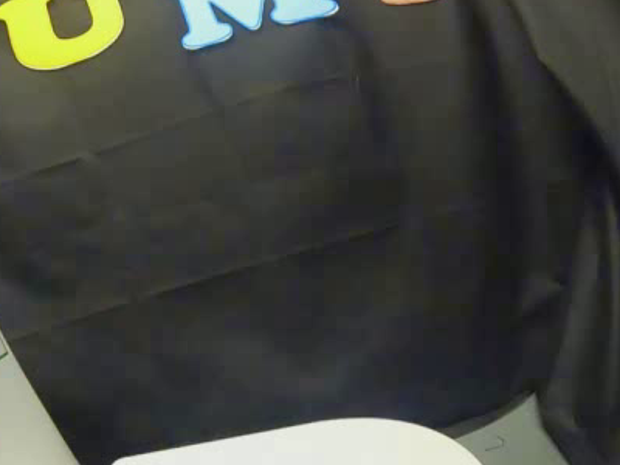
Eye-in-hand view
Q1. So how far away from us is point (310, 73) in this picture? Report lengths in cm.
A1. 106.2 cm

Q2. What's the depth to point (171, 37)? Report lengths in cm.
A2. 105.4 cm

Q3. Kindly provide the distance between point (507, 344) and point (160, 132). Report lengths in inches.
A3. 37.7 in

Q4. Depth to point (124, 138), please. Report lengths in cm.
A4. 104.4 cm

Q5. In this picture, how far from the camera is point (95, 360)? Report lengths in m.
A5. 1.038 m

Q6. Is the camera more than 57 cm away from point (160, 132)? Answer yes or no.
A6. Yes

